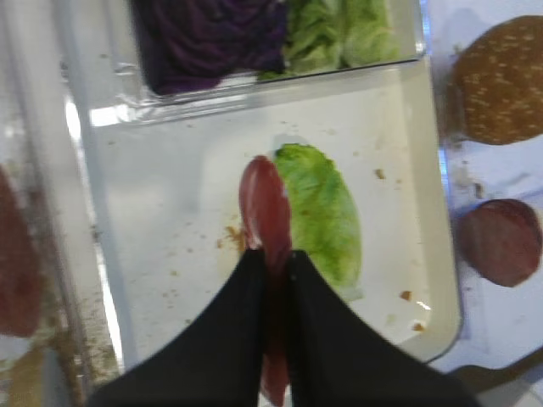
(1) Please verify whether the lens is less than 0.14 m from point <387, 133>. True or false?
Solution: false
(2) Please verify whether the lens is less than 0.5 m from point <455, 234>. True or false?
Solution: true
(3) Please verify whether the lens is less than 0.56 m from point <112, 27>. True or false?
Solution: true
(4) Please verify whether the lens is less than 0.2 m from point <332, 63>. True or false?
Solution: false
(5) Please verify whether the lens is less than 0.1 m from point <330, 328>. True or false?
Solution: true
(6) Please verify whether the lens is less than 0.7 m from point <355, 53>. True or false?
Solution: true
